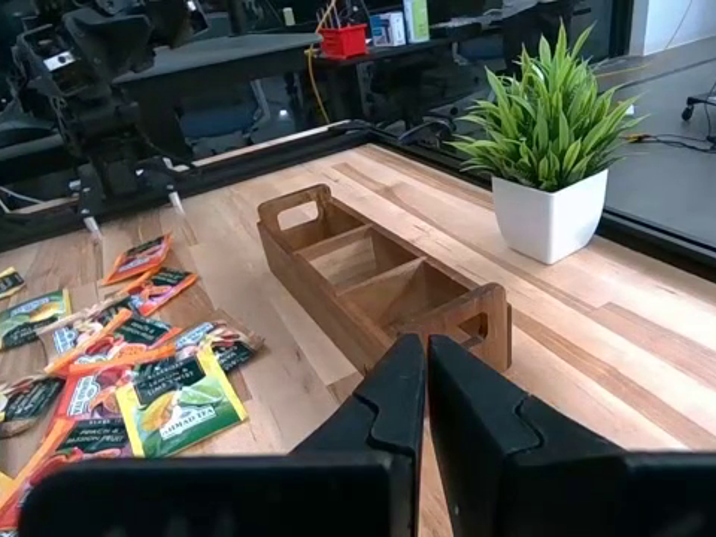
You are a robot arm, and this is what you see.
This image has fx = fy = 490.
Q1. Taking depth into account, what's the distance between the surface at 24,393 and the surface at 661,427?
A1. 16.2 in

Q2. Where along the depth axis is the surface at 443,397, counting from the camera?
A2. 3.3 in

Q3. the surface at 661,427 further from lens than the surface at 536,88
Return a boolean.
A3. false

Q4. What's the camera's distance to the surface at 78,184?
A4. 30.8 in

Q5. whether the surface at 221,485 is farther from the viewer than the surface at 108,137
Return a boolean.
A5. false

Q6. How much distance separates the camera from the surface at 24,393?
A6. 14.0 in

